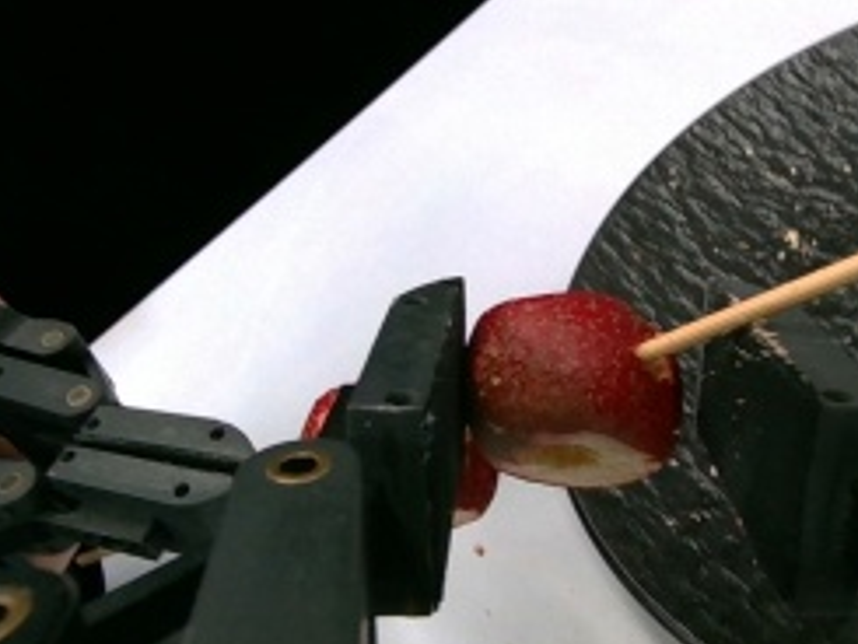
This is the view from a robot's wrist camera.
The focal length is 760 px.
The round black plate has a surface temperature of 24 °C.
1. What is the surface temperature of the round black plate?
24 °C
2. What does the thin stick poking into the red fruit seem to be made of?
Wood or bamboo
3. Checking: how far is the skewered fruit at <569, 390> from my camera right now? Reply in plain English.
9.3 cm from the camera.
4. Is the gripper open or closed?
The gripper looks open, with a wide gap between its jaws.
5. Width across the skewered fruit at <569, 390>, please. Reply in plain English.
Close to 2.6 cm.
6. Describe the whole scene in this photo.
A red fruit with a pale cut patch has a thin stick poking into it, and it is seen near the dark jaws of a robot gripper. Behind it are a white surface and a round, black, textured plate with a few crumbs on it, and more red pieces are partly hidden behind a jaw. The upper left corner of the view is black.
